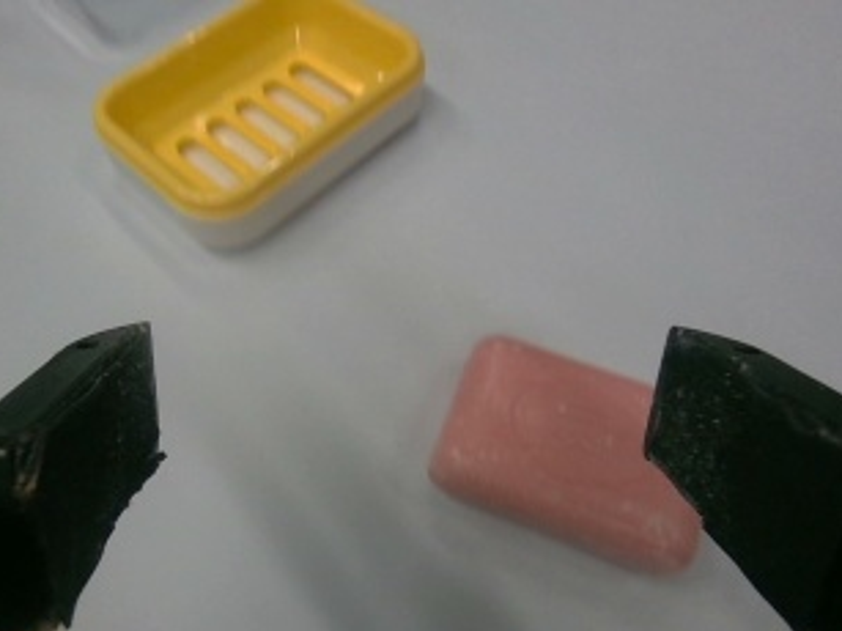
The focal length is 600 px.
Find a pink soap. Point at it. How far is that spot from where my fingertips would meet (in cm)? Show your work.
Where the fingertips would meet: pixel (389, 363), depth ≈ 11.2 cm
Pink soap: pixel (538, 459), depth ≈ 17.6 cm
Forward = object depth - fingertip depth = 17.6 - 11.2 = 6.4 cm
Right of the fingertips ≈ 4.9 cm
Down from the fingertips ≈ 3.2 cm
Total distance = sqrt(forward^2 + right^2 + down^2) = sqrt(6.4^2 + 4.9^2 + 3.2^2) = 8.7 cm
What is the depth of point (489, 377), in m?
0.192
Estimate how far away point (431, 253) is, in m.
0.249
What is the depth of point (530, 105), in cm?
28.8
